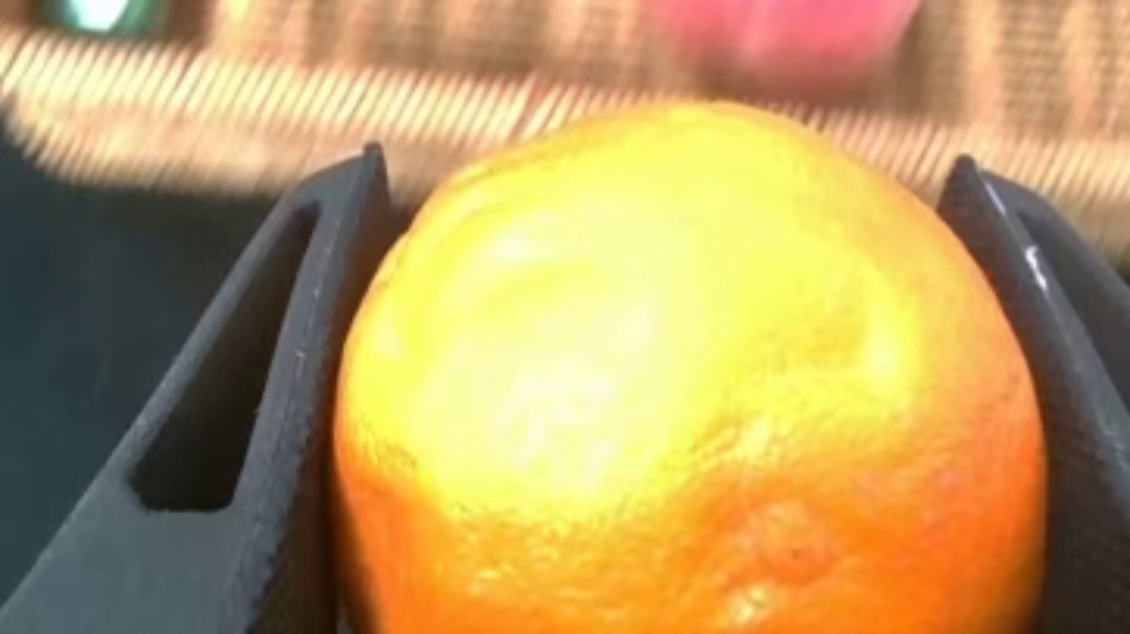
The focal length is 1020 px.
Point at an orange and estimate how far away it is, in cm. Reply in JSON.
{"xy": [694, 438], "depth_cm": 7.3}
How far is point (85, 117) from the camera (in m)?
0.226
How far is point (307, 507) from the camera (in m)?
0.084
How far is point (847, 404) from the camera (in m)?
0.076
